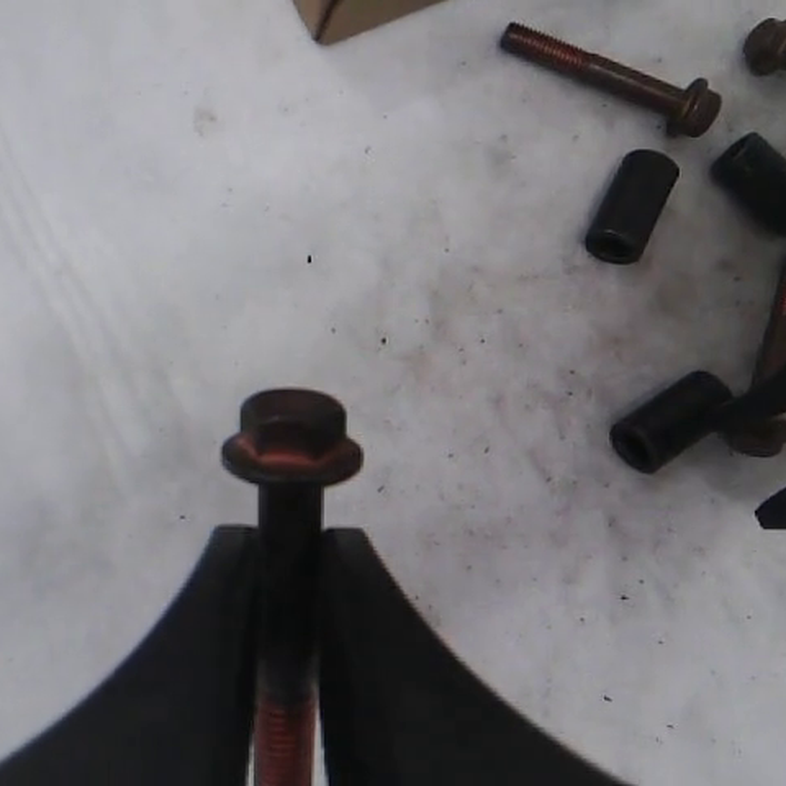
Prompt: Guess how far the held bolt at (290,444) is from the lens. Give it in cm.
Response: 10 cm.

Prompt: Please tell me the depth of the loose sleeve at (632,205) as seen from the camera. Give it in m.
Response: 0.25 m.

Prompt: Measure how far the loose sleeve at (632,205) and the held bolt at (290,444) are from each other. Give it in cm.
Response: 19 cm.

